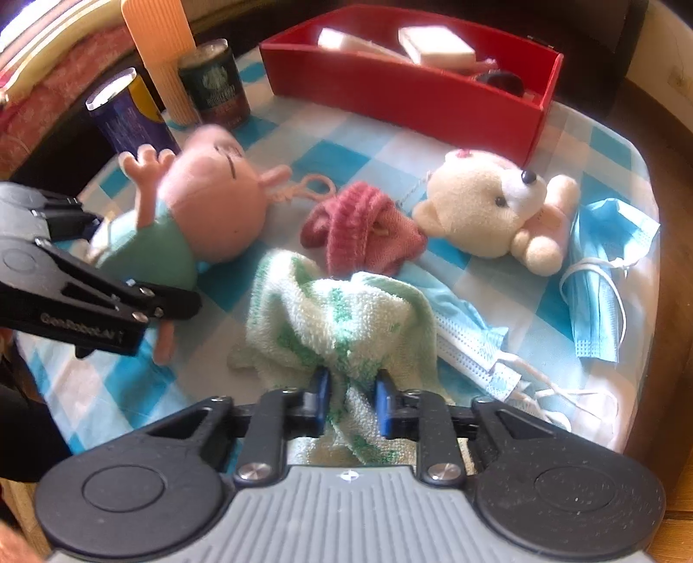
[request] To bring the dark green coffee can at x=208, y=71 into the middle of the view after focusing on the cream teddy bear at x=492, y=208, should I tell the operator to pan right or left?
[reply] Left.
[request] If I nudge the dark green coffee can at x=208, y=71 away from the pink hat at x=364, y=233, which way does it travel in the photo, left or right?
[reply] Left.
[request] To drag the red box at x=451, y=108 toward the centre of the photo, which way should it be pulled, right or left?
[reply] Left.
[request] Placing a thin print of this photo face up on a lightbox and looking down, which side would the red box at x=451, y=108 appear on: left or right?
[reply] Right.
